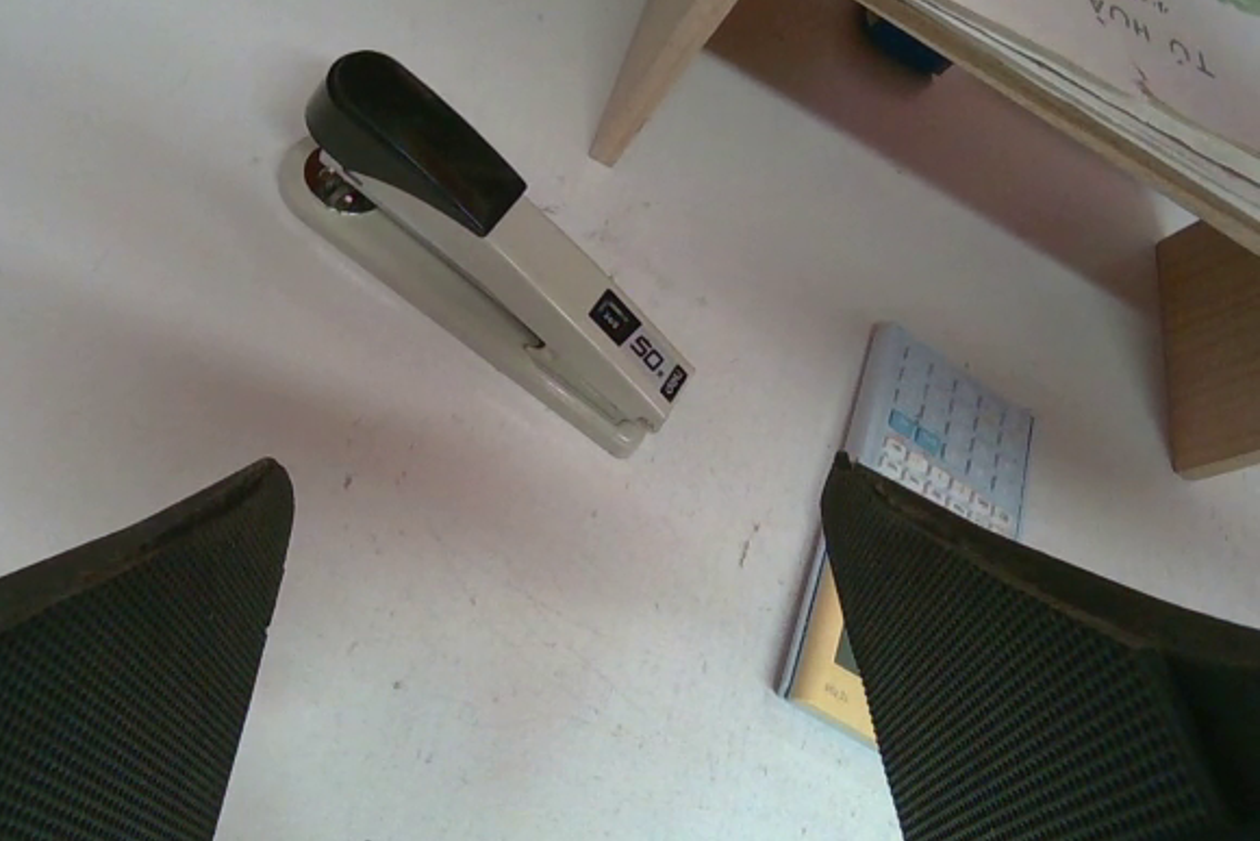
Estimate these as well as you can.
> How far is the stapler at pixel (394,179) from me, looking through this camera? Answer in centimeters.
Its depth is about 24.8cm.
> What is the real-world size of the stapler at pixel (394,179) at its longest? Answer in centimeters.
It comes to about 14.1cm.
